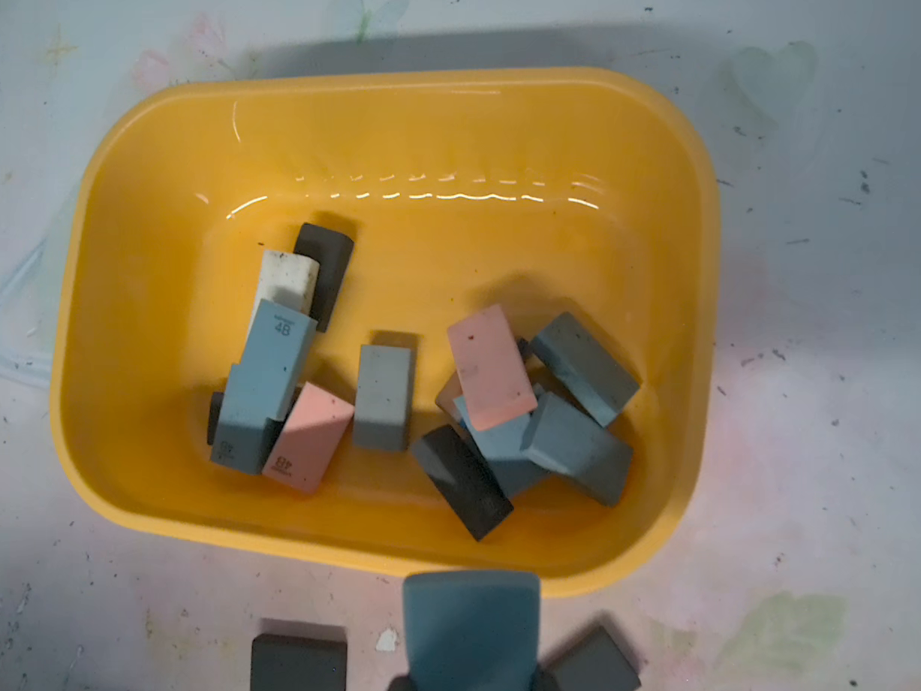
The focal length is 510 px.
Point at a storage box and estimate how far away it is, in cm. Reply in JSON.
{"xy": [139, 195], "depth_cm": 22.3}
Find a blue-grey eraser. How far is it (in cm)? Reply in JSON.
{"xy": [471, 640], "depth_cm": 8.5}
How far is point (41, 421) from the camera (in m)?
0.288
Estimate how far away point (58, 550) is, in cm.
27.9
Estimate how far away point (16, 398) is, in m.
0.293
